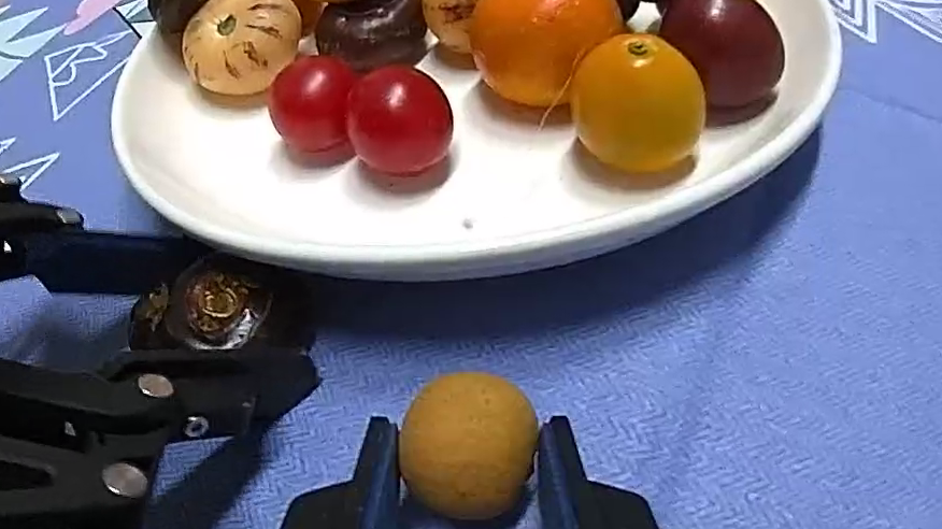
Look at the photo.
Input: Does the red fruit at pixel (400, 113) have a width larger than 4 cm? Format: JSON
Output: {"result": false}
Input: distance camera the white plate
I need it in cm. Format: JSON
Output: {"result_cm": 18}
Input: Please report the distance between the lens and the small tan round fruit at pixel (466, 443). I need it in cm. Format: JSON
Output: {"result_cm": 11}
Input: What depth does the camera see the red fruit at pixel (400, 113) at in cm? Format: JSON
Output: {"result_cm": 18}
